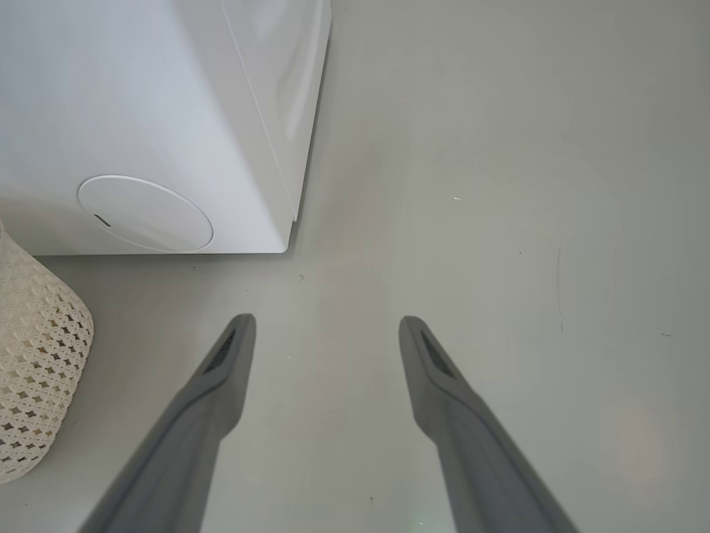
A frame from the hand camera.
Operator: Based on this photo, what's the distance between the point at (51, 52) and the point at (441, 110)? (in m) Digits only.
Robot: 0.382
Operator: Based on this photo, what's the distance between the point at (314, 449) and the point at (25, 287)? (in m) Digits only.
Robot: 0.250
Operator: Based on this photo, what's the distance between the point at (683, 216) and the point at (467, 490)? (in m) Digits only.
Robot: 0.391
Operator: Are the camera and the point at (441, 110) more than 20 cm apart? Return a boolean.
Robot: True
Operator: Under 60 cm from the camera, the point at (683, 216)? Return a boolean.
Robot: True
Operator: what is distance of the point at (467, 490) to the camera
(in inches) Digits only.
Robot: 2.6
